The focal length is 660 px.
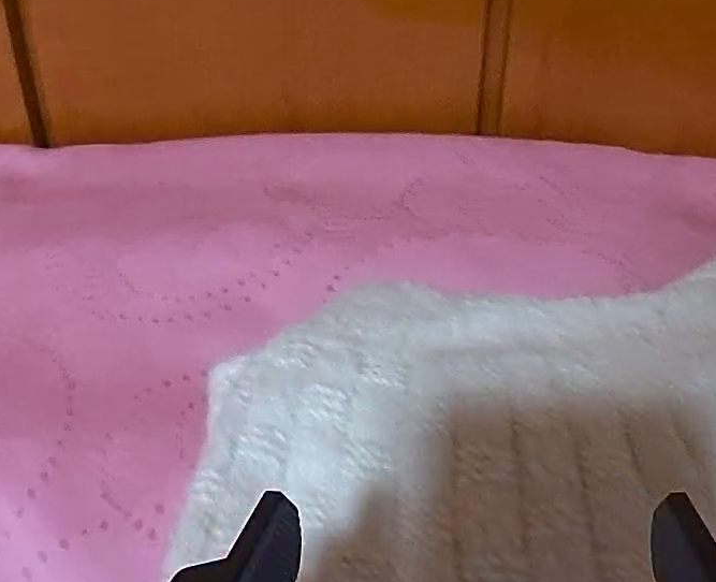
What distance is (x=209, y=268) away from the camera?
0.329 metres

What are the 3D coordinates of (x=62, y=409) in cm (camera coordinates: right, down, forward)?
(-12.4, 4.6, 25.2)

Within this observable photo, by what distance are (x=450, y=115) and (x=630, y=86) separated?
136mm

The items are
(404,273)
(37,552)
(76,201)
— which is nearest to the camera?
(37,552)

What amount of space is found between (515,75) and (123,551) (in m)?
0.392

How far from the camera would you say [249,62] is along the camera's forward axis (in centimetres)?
44.8

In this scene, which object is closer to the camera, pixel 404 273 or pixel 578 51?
pixel 404 273

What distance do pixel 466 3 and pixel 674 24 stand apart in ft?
0.498

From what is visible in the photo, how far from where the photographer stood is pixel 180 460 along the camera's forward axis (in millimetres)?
231

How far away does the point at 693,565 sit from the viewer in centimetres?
9.0

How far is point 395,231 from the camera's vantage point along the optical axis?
13.84 inches

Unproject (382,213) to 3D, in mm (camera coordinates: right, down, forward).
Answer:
(13, -44, 369)

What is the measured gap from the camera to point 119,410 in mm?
251

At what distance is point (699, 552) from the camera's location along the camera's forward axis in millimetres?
91

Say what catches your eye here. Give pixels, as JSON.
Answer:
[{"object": "white knitted sweater", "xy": [584, 481]}]

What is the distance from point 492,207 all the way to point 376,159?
93 millimetres

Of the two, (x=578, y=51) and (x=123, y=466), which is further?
(x=578, y=51)

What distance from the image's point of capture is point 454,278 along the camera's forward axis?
315 millimetres
